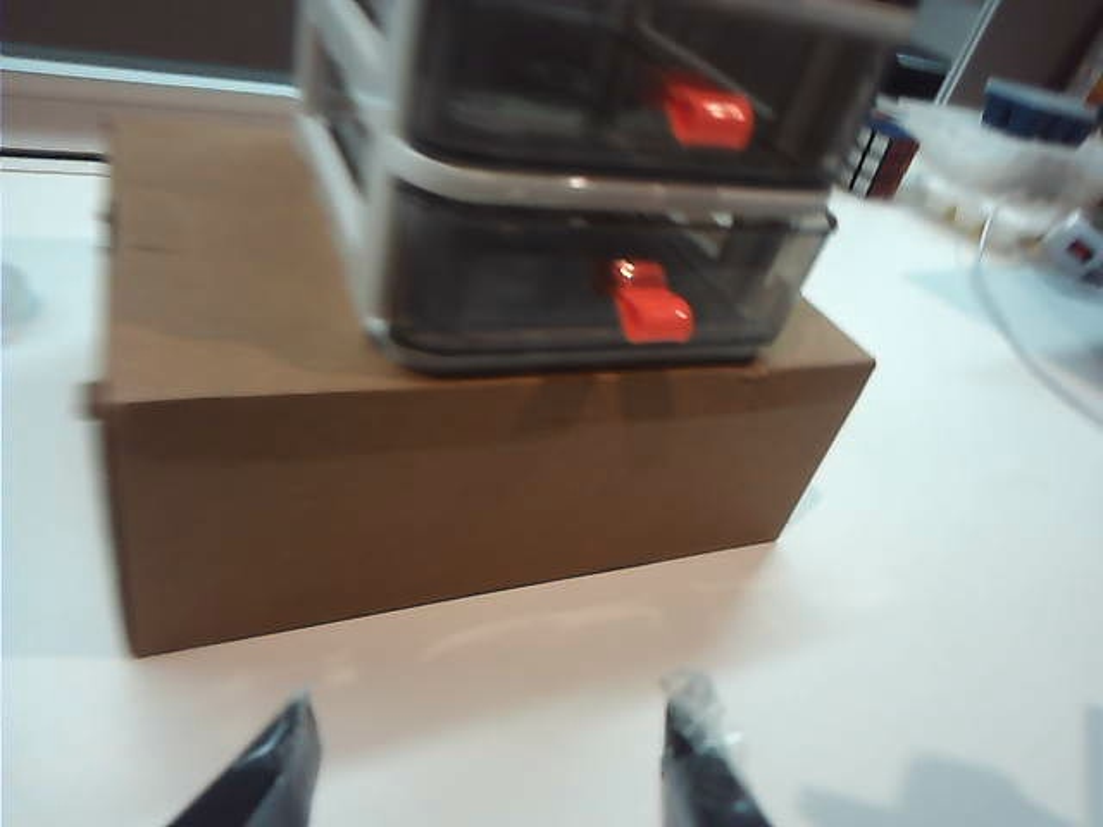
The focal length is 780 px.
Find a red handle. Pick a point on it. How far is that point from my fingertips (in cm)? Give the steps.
Where the fingertips would meet: pixel (489, 729), depth ≈ 9.5 cm
Red handle: pixel (648, 310), depth ≈ 22.0 cm
Forward = object depth − fingertip depth = 22.0 − 9.5 = 12.5 cm
Right of the fingertips ≈ 3.3 cm
Down from the fingertips ≈ -6.7 cm
Total distance = √(forward² + right² + down²) = √(12.5² + 3.3² + (-6.7)²) = 14.6 cm
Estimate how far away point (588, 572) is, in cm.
29.6
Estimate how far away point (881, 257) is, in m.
0.679
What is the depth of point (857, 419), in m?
0.442
